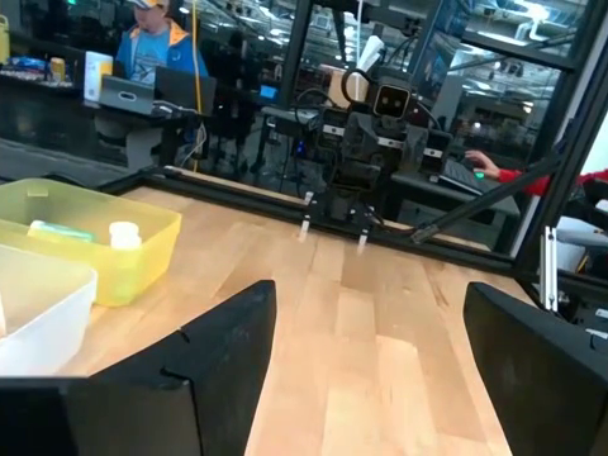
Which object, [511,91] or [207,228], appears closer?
[207,228]

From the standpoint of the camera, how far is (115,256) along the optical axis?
397 millimetres

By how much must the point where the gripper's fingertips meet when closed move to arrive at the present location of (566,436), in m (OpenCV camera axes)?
(0.024, 0.014, -0.045)

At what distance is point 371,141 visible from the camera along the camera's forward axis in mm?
538

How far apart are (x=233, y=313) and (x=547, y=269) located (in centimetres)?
73.8

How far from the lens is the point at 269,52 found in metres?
3.221

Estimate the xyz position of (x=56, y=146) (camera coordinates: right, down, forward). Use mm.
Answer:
(-1929, -639, 3351)

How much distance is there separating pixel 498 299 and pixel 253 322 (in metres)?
0.053

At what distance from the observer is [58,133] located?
3310 mm

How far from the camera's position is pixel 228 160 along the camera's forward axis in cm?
336.8

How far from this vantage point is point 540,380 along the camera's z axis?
0.070 meters

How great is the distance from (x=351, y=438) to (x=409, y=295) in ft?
0.968

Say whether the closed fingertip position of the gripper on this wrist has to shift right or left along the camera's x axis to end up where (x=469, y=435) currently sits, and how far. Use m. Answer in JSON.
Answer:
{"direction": "right", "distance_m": 0.124}

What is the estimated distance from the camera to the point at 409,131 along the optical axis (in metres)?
0.541

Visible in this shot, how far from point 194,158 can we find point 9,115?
1.682 m

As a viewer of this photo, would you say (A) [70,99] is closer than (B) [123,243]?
No

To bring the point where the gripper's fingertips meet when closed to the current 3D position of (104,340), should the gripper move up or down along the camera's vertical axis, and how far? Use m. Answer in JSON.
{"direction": "down", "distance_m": 0.076}

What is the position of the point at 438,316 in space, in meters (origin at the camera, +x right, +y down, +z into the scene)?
(0.181, 0.118, 0.536)

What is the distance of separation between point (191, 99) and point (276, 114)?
144.0 centimetres

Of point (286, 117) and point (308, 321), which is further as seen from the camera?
point (286, 117)

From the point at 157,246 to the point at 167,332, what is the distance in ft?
0.323

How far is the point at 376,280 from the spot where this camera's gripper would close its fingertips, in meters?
0.504

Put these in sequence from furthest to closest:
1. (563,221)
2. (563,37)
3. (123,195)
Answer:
1. (563,37)
2. (563,221)
3. (123,195)

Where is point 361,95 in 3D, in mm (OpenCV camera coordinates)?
(83, -189, 583)

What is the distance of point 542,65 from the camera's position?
3.431m

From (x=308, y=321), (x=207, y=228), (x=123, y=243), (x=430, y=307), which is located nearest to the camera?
(x=123, y=243)

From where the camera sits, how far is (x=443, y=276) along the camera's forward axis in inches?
26.51
